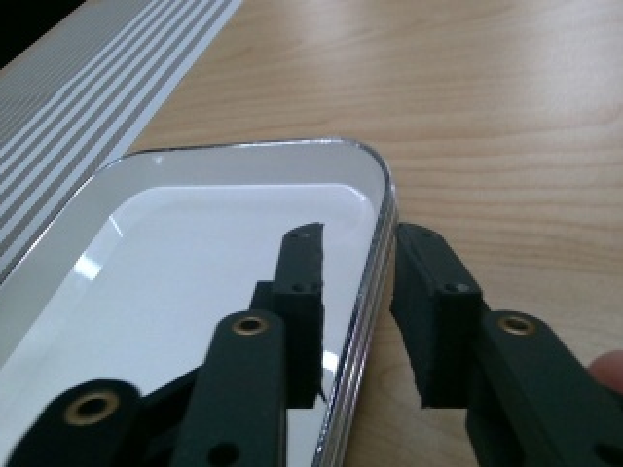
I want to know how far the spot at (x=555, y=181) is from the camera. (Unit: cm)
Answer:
~15.3 centimetres
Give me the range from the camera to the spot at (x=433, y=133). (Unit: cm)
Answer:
~19.2 centimetres
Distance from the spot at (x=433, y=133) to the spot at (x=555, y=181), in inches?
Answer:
~2.3 inches
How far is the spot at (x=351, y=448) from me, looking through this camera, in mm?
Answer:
~120 millimetres
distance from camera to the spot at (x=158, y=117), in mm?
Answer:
~292 millimetres
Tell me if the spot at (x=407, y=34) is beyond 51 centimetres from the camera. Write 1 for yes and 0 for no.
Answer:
0
